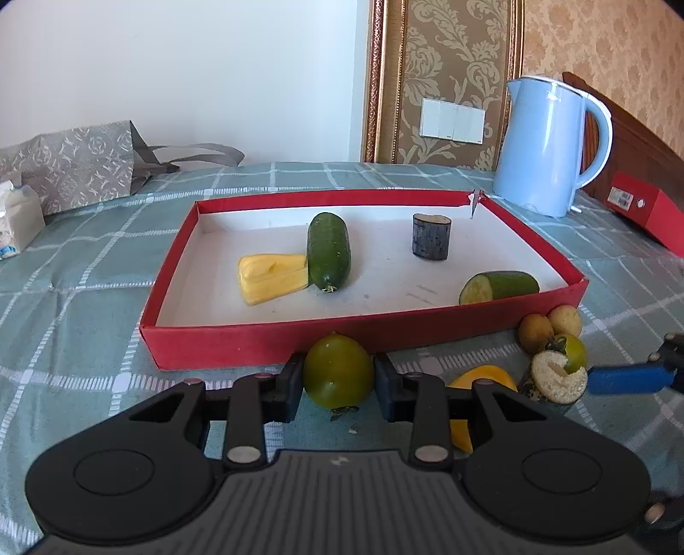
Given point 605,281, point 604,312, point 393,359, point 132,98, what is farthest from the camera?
point 132,98

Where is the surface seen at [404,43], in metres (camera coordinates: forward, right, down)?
(0.525, 0.140, -0.511)

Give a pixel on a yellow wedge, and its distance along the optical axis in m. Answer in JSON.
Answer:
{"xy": [271, 278], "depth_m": 0.203}

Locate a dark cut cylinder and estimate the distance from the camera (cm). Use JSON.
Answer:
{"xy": [431, 235], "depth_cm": 27.0}

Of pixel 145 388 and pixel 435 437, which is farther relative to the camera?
pixel 145 388

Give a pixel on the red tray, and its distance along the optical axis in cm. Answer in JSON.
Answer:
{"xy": [265, 345], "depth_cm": 15.3}

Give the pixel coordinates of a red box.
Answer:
[641, 209]

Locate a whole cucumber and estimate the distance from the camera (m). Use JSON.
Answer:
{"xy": [328, 249], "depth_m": 0.227}

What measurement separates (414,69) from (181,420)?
2.411 feet

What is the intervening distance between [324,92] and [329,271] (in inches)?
24.12

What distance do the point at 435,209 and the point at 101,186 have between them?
468mm

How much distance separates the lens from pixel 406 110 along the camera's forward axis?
2.022ft

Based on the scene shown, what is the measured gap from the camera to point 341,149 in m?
0.73

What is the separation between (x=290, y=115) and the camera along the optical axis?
2.157 ft

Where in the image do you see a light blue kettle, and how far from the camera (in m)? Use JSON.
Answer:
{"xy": [549, 145], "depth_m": 0.401}

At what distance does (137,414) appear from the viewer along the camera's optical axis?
70 mm

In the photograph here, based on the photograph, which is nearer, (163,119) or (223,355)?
(223,355)

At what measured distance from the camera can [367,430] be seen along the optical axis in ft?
0.47

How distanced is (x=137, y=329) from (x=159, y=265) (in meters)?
0.09

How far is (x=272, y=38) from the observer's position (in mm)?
545

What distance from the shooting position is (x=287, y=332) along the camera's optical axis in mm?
151

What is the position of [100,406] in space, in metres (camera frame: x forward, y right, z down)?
(0.132, -0.132, 0.067)

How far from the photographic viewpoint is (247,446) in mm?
63
